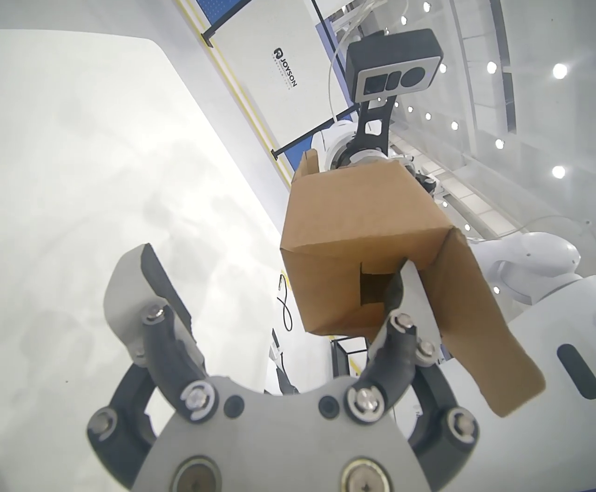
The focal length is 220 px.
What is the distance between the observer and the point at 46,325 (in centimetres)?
17.4

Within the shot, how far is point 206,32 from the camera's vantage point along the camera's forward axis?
2244 mm

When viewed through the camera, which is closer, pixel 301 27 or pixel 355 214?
pixel 355 214

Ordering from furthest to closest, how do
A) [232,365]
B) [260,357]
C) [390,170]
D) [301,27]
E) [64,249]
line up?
[301,27], [260,357], [232,365], [64,249], [390,170]

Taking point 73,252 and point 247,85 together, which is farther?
point 247,85

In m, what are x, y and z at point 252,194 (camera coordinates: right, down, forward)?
(-0.093, -0.160, 0.642)

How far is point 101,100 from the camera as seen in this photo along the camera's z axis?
0.289 meters

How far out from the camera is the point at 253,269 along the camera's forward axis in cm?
51.0

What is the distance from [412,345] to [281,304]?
1.800m

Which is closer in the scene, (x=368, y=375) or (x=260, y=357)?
(x=368, y=375)

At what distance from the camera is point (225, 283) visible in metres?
0.408

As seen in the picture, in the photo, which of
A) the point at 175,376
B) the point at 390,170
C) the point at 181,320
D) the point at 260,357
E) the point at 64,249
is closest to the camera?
the point at 175,376

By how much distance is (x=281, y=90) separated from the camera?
2518 millimetres

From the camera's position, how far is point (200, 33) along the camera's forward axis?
2.236 m

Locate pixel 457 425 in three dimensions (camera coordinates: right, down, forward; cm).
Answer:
(5.1, 5.1, 6.0)

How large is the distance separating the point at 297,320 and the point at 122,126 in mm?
1868

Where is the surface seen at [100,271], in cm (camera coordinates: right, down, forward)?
(-19.6, 2.3, 22.8)

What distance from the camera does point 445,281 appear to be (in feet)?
0.357

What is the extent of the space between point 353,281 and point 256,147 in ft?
9.007

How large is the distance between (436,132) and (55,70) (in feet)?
23.515

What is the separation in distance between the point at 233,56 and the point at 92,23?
1.719m

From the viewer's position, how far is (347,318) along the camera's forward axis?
137mm

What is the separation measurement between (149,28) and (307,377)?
291.2 cm
